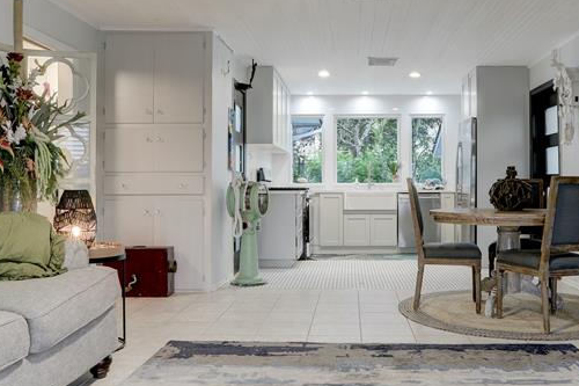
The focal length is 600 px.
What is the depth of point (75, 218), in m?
3.697
